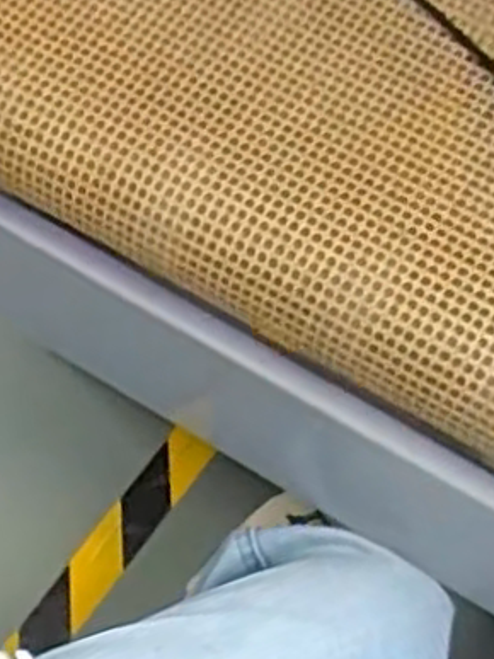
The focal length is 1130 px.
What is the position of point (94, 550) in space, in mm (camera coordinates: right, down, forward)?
(-135, 196, 977)

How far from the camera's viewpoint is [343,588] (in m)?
0.521

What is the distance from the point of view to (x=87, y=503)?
3.581 feet

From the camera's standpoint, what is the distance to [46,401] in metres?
1.068

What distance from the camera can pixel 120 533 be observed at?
98.2 cm

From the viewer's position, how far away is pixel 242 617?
1.629 feet

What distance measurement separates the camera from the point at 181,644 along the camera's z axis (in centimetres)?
47.9

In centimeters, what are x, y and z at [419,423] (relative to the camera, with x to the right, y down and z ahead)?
(6.8, 3.8, 44.8)

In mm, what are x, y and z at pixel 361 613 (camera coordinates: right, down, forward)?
(53, 131, 508)

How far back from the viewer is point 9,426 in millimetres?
1101

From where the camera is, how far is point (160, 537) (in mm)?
1008

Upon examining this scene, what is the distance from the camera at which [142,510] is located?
0.990m
